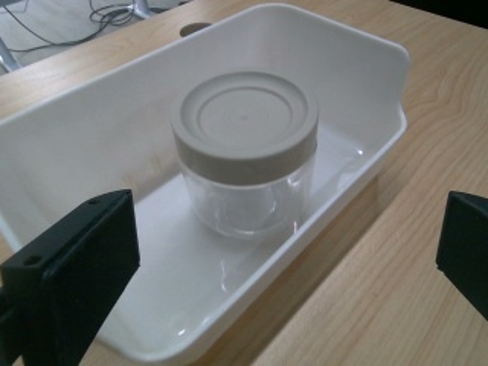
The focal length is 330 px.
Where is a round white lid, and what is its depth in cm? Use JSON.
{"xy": [244, 118], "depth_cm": 17.8}
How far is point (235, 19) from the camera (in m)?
0.250
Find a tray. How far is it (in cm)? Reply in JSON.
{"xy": [84, 145], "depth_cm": 20.8}
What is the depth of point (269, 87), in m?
0.191
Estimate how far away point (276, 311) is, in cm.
19.9
